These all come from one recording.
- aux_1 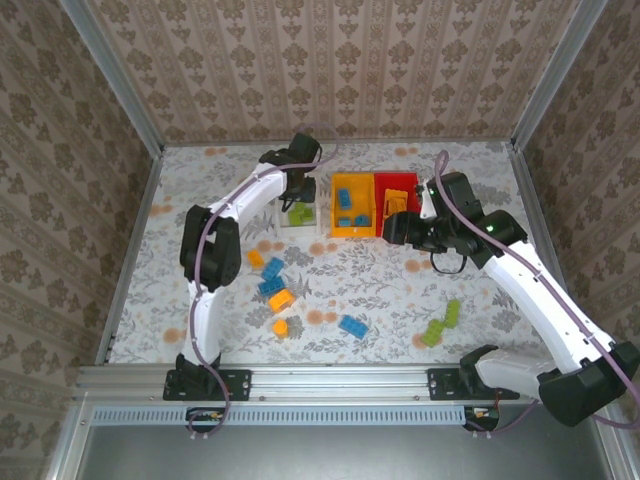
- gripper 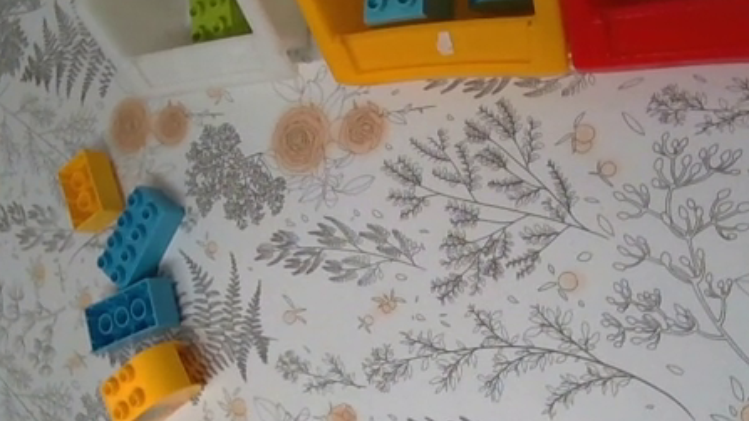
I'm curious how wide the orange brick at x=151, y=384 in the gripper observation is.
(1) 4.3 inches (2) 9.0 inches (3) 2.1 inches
(3)
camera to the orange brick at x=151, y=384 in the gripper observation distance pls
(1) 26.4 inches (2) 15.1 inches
(2)
